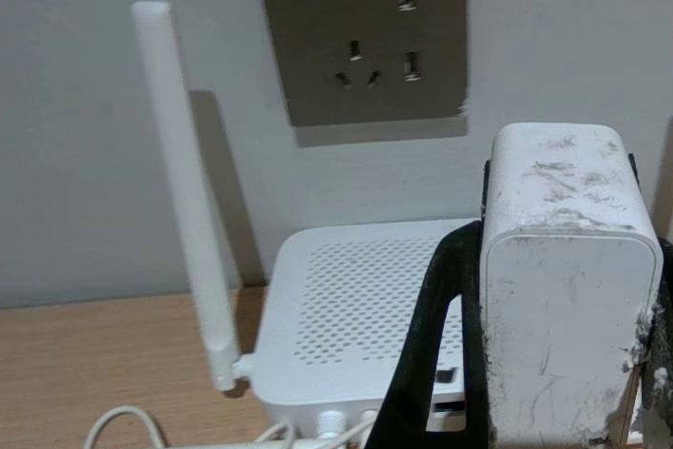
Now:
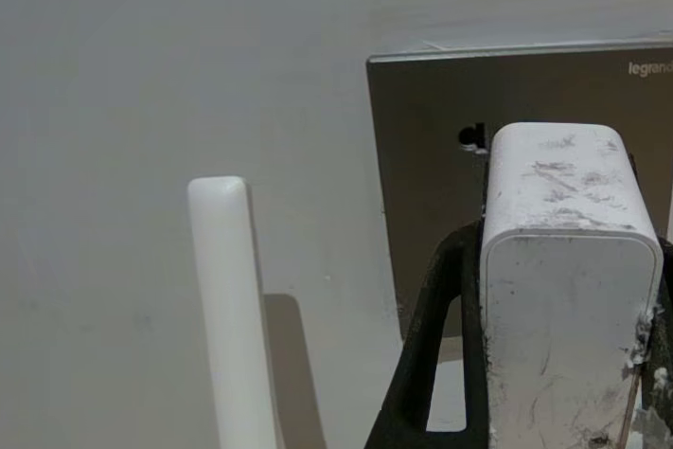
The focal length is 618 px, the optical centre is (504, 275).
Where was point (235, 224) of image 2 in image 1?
[164, 35]
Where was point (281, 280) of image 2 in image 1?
[202, 79]
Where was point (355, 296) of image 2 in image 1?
[256, 95]
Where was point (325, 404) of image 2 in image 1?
[243, 176]
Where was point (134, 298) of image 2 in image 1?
[100, 91]
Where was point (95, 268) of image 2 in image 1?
[69, 67]
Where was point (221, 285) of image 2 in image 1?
[159, 75]
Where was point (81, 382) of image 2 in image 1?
[67, 152]
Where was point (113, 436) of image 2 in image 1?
[93, 193]
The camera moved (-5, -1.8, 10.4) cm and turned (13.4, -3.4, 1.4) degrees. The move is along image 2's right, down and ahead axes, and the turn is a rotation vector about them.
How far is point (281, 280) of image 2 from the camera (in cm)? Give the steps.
Match in image 1: (202, 79)
Lens distortion: small
With the camera's turn undone = (202, 79) rotated by (-13.4, 3.4, -1.4) degrees = (255, 239)
Disparity in y = 239 - 280 = -41 px
Pixels from centre = 239 - 275 = -36 px
Depth = (focal length * move down - pixels from centre * move ahead) / disparity = (618 * (-1.8) - (-36) * 10.4) / (-41) = (-1112.4 - (-374.4)) / (-41) = -738 / (-41) = 18.0 cm
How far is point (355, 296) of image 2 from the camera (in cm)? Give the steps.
Match in image 1: (256, 95)
Lens distortion: small
With the camera's turn undone = (256, 95) rotated by (-13.4, 3.4, -1.4) degrees = (304, 252)
Disparity in x = 304 - 355 = -51 px
Pixels from centre = 304 - 504 = -200 px
Depth = (focal length * move right - pixels from centre * move ahead) / disparity = (618 * (-5) - (-200) * 10.4) / (-51) = (-3090 - (-2080)) / (-51) = -1010 / (-51) = 19.8 cm
